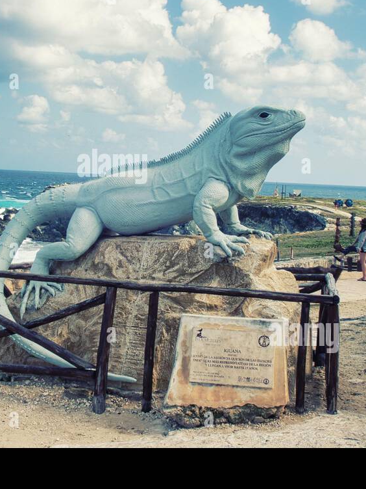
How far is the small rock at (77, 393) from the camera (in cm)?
643.8
